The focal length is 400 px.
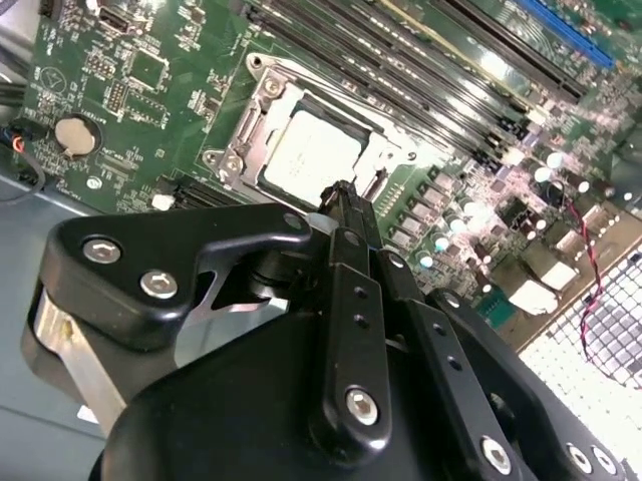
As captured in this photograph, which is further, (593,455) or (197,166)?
(197,166)

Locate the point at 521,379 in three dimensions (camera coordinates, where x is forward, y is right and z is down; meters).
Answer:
(0.096, 0.049, 0.034)

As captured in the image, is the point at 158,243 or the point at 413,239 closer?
the point at 158,243

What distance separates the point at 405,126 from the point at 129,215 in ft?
0.526

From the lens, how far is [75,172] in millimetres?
223

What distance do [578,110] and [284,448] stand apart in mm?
226

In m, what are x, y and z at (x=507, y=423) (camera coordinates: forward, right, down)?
(0.092, 0.044, 0.044)

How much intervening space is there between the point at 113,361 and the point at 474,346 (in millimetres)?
86

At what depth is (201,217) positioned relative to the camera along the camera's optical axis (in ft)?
0.321

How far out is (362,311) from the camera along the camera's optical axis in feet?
0.292

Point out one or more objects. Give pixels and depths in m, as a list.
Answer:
- cpu [312,158]: 0.211 m

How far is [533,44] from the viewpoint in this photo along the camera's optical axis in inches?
7.53

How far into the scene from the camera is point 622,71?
0.197m

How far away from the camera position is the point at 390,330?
0.344 feet

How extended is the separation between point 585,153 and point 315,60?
0.157 meters

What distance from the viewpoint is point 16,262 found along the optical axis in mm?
213

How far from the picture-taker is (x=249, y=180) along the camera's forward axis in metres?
0.218

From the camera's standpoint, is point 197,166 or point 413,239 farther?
point 413,239
